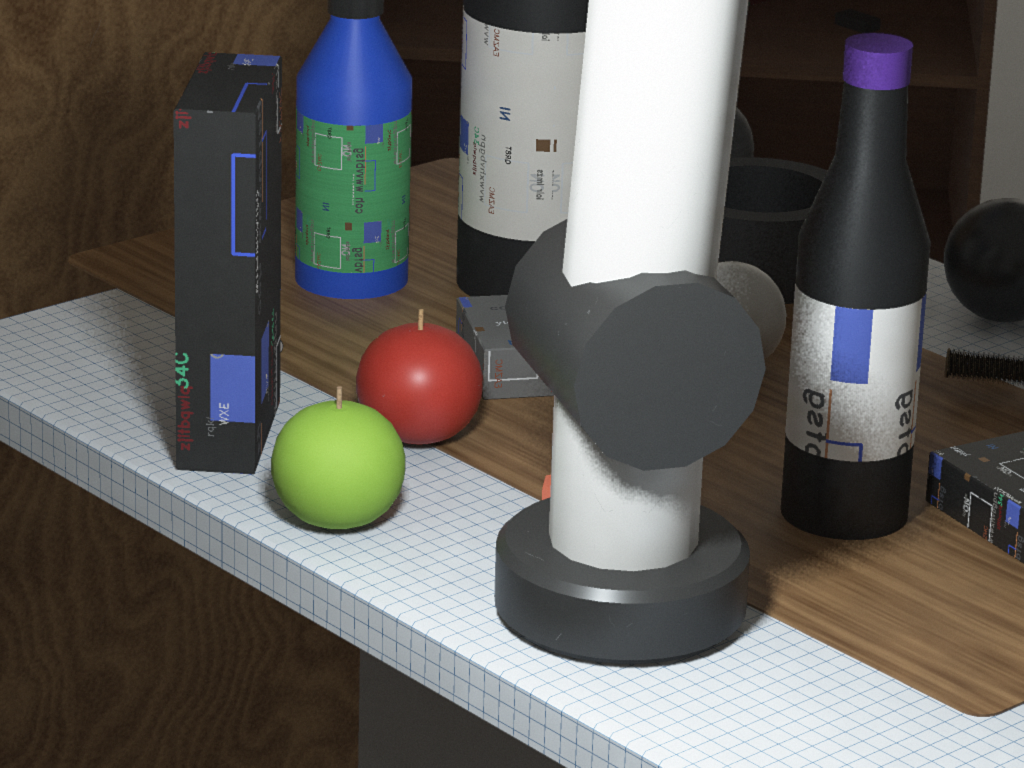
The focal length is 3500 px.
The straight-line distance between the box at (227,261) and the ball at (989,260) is 1.4 feet.
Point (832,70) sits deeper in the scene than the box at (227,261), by 6.3 feet.
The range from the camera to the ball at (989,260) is 6.1 feet.
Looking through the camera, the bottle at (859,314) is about 5.2 feet away.
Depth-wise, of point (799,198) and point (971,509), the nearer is point (971,509).
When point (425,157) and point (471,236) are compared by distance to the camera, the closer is point (471,236).
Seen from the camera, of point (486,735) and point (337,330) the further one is point (486,735).
